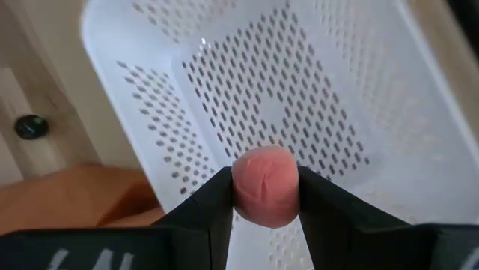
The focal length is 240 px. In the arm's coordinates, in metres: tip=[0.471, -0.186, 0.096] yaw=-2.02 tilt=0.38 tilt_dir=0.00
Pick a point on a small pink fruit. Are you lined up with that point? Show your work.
Small pink fruit: pixel (266, 184)
Spot straight below the gripper: (268, 176)
Gap right in the picture: about 0.002 m
Gap up in the picture: about 0.001 m
Picture right, in the arm's axes = (cos(yaw), sin(yaw)) = (cos(-2.02), sin(-2.02)) = (-0.434, -0.901)
Picture up, in the arm's axes = (-sin(yaw), cos(yaw)) = (0.901, -0.434)
Move = gap right * picture right + gap up * picture up = 0.002 * (-0.434, -0.901) + 0.001 * (0.901, -0.434) = (0.000, -0.002) m
Target = tip + move = (0.471, -0.186) + (0.000, -0.002) = (0.471, -0.188) m
Distance to move = sqrt(0.000^2 + (-0.002)^2) = 0.002 m
Lined up (within 0.02 m)? 0.002 < 0.02, so yes
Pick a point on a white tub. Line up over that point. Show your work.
White tub: pixel (359, 82)
Spot straight below the gripper: (268, 176)
Gap right in the picture: about 0.063 m
Gap up in the picture: about 0.057 m
Picture right, in the arm's axes = (cos(yaw), sin(yaw)) = (cos(-2.02), sin(-2.02)) = (-0.434, -0.901)
Picture up, in the arm's axes = (-sin(yaw), cos(yaw)) = (0.901, -0.434)
Move = gap right * picture right + gap up * picture up = 0.063 * (-0.434, -0.901) + 0.057 * (0.901, -0.434) = (0.024, -0.082) m
Target = tip + move = (0.471, -0.186) + (0.024, -0.082) = (0.495, -0.268) m
Distance to move = sqrt(0.024^2 + (-0.082)^2) = 0.085 m
Lined up to begin with (within 0.02 m)? 0.085 >= 0.02, so no
